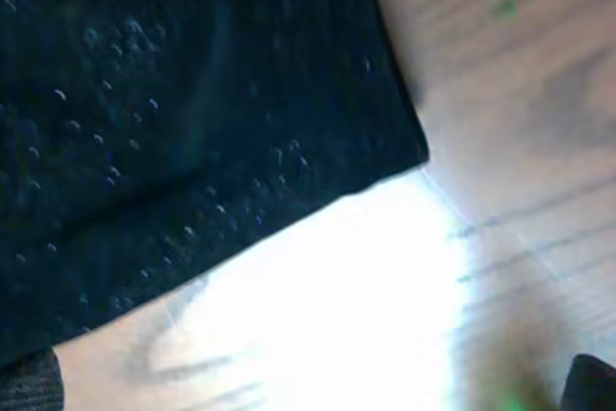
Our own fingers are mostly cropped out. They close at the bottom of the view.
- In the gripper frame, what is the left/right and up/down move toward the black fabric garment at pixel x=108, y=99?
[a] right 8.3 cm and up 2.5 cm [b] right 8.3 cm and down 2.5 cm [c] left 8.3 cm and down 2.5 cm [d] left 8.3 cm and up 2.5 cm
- d
